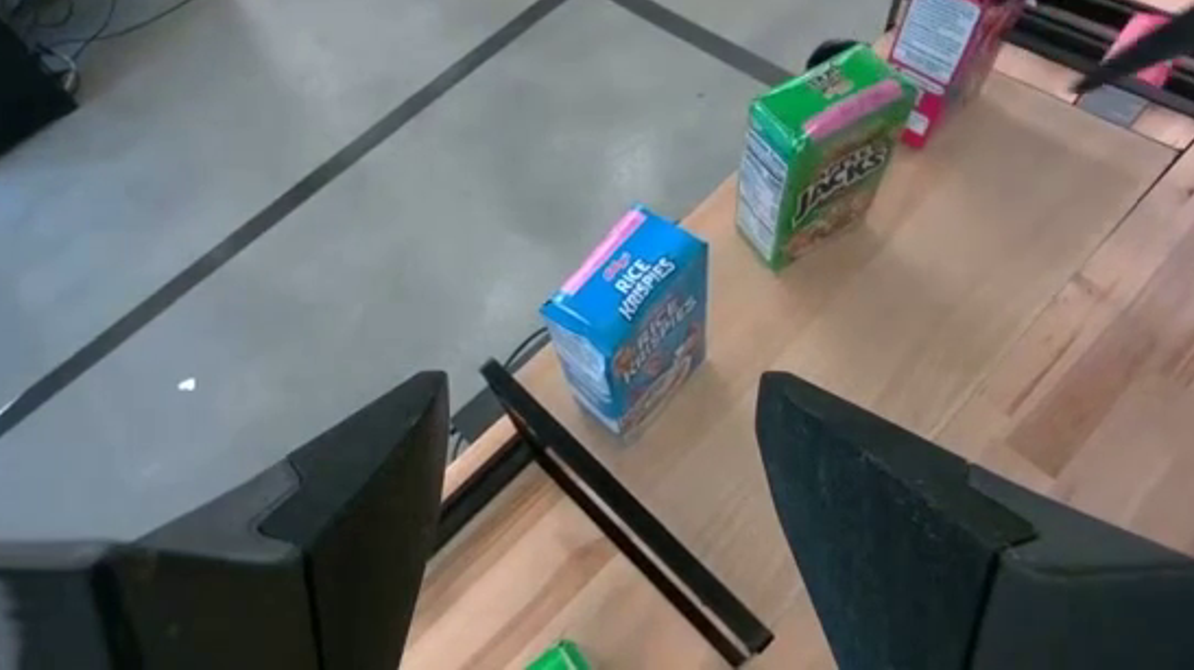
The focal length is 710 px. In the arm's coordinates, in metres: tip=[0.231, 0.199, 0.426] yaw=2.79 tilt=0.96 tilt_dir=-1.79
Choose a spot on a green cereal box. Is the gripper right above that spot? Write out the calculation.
Green cereal box: pixel (828, 121)
Where the gripper would land: (685, 649)
Offset right in the image ≈ 0.098 m
Offset up in the image ≈ 0.214 m
Image right, in the arm's axes = (cos(yaw), sin(yaw)) = (cos(2.79), sin(2.79)) = (-0.939, 0.344)
Image up, in the arm's axes = (-sin(yaw), cos(yaw)) = (-0.344, -0.939)
Move = offset right * image right + offset up * image up = 0.098 * (-0.939, 0.344) + 0.214 * (-0.344, -0.939) = (-0.166, -0.167) m
New position = tip + move = (0.231, 0.199) + (-0.166, -0.167) = (0.065, 0.032) m
Distance to move = sqrt((-0.166)^2 + (-0.167)^2) = 0.235 m
Lined up (within 0.02 m)? 0.235 >= 0.02, so no
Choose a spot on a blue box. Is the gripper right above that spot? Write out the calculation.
Blue box: pixel (627, 308)
Where the gripper would land: (685, 649)
Offset right in the image ≈ -0.007 m
Offset up in the image ≈ 0.119 m
Image right, in the arm's axes = (cos(yaw), sin(yaw)) = (cos(2.79), sin(2.79)) = (-0.939, 0.344)
Image up, in the arm's axes = (-sin(yaw), cos(yaw)) = (-0.344, -0.939)
Move = offset right * image right + offset up * image up = -0.007 * (-0.939, 0.344) + 0.119 * (-0.344, -0.939) = (-0.034, -0.114) m
New position = tip + move = (0.231, 0.199) + (-0.034, -0.114) = (0.197, 0.085) m
Distance to move = sqrt((-0.034)^2 + (-0.114)^2) = 0.119 m
Lined up (within 0.02 m)? 0.119 >= 0.02, so no
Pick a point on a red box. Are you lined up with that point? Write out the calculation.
Red box: pixel (952, 27)
Where the gripper would land: (685, 649)
Offset right in the image ≈ 0.186 m
Offset up in the image ≈ 0.294 m
Image right, in the arm's axes = (cos(yaw), sin(yaw)) = (cos(2.79), sin(2.79)) = (-0.939, 0.344)
Image up, in the arm's axes = (-sin(yaw), cos(yaw)) = (-0.344, -0.939)
Move = offset right * image right + offset up * image up = 0.186 * (-0.939, 0.344) + 0.294 * (-0.344, -0.939) = (-0.276, -0.212) m
New position = tip + move = (0.231, 0.199) + (-0.276, -0.212) = (-0.045, -0.013) m
Distance to move = sqrt((-0.276)^2 + (-0.212)^2) = 0.348 m
Lined up (within 0.02 m)? 0.348 >= 0.02, so no
